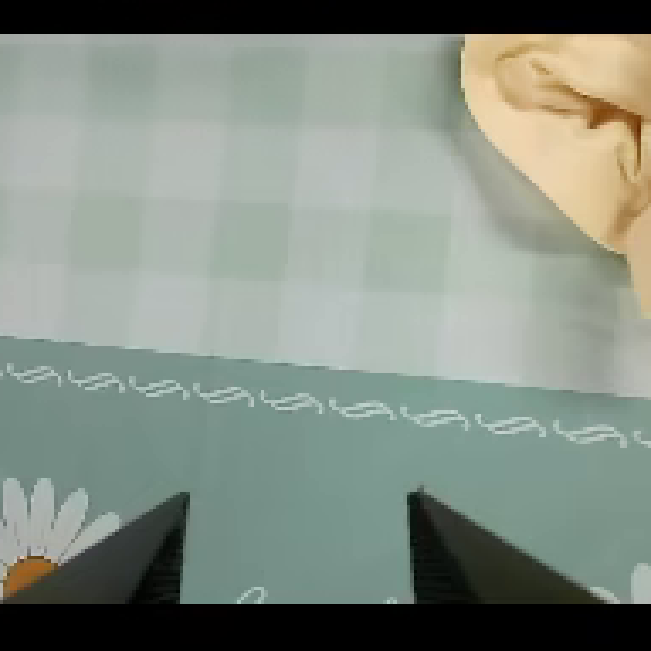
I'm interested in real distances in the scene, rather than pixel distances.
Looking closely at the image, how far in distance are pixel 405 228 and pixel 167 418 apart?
155 mm

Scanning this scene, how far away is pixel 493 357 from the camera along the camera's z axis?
37.7 centimetres

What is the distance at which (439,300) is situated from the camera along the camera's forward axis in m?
0.383

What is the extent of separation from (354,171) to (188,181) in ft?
0.287

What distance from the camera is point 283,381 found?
393 mm

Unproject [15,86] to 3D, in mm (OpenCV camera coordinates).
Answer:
(-171, -132, 429)

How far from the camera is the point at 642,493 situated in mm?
362

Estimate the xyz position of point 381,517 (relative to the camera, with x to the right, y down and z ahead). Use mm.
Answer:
(27, 94, 379)

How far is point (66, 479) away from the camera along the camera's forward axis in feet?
1.333

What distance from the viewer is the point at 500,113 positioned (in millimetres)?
386

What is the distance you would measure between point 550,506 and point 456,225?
142mm

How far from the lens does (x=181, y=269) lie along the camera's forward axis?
40.6cm

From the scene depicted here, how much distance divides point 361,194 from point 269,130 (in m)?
0.059

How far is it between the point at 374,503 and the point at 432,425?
4.8cm

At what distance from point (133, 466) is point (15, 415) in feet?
0.242

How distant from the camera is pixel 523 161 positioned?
0.382m

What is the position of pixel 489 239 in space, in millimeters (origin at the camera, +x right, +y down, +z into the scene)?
(79, -42, 382)

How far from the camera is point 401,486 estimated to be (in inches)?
14.92
